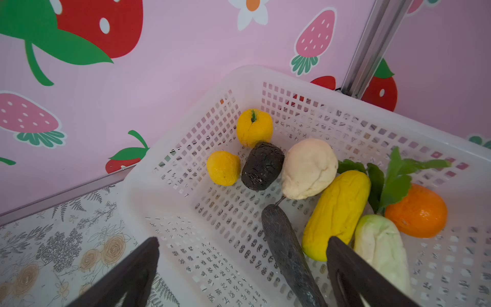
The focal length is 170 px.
Question: which direction does the white basket near <217, 265> need to be dragged to reach the food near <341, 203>, right or left?
Answer: right

Question: Toward the food, does the white basket near <217, 265> need to move up or down in the image?
Answer: up

